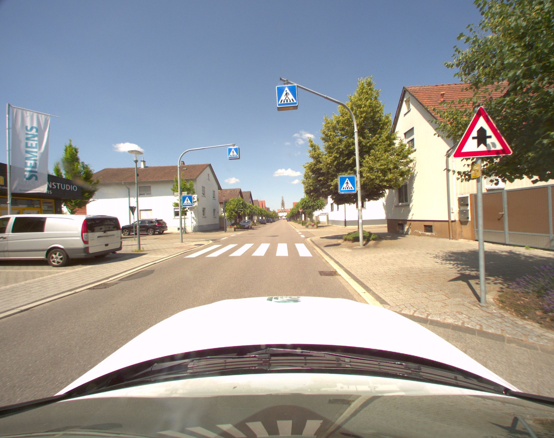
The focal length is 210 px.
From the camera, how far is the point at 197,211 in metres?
26.0

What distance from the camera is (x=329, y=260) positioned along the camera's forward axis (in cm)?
752

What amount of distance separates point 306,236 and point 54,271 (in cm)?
1382

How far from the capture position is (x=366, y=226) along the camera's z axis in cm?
2552

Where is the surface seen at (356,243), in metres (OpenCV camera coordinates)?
(3.82, 1.29, 10.48)

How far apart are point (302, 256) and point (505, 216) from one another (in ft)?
23.2

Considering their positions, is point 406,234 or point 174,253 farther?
point 406,234

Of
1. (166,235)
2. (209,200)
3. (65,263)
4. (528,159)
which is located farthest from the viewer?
(209,200)

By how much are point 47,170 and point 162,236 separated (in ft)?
40.4

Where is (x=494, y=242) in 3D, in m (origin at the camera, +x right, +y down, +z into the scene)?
(8.03, 0.92, 7.78)

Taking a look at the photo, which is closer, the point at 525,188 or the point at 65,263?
the point at 525,188

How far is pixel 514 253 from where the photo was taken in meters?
5.97

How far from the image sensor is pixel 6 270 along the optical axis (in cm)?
684

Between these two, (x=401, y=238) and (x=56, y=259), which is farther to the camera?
(x=401, y=238)

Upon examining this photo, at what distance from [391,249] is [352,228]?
1630 cm

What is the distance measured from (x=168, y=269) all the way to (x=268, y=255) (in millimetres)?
3579

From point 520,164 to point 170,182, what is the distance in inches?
1143

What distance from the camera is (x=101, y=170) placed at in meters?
29.6

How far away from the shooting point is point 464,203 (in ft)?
28.1

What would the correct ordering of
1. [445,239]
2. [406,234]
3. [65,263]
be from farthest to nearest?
1. [406,234]
2. [445,239]
3. [65,263]

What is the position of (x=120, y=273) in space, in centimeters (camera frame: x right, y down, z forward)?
(-506, 174, 654)

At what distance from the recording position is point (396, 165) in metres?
10.8

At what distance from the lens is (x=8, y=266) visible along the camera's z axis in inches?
293
